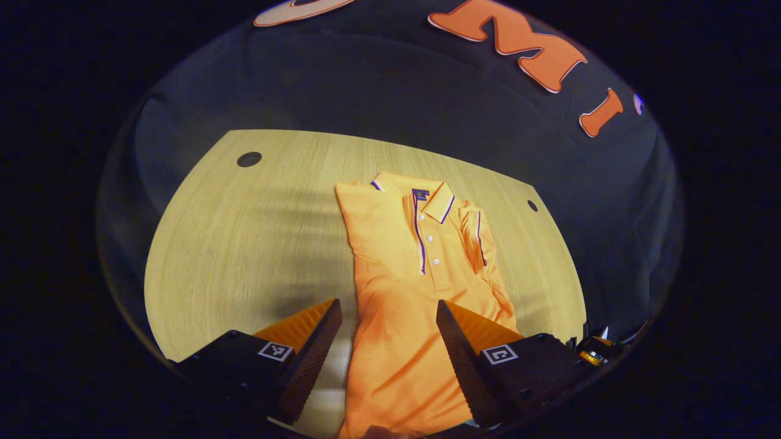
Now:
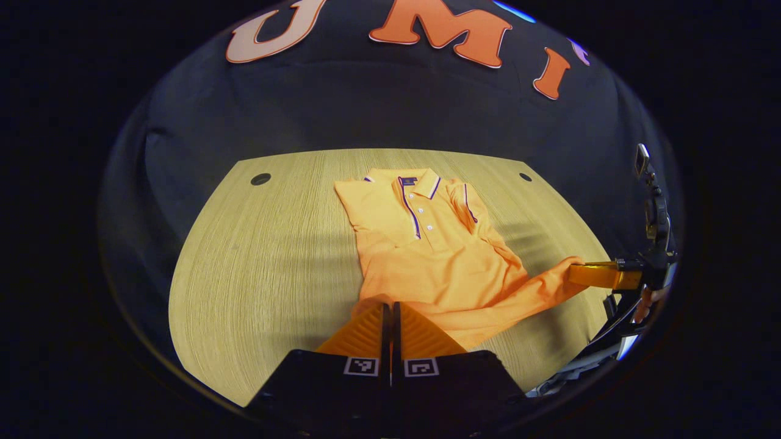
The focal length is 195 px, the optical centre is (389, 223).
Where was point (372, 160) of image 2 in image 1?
[382, 157]
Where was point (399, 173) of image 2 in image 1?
[412, 183]
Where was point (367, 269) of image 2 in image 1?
[364, 305]
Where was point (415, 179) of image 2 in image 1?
[427, 193]
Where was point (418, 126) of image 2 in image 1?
[445, 129]
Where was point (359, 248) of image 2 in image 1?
[356, 277]
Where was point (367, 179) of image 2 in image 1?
[375, 185]
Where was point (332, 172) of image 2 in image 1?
[334, 165]
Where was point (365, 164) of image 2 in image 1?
[373, 162]
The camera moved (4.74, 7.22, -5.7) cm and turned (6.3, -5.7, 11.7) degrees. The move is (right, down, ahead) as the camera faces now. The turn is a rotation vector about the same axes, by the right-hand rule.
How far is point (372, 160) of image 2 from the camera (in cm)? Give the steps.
Same point in image 1: (382, 157)
Lens distortion: too large to triangulate
Depth by eye ≈ 51.4 cm
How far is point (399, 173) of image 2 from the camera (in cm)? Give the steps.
Same point in image 1: (412, 183)
Lens distortion: too large to triangulate
Depth by eye ≈ 45.3 cm
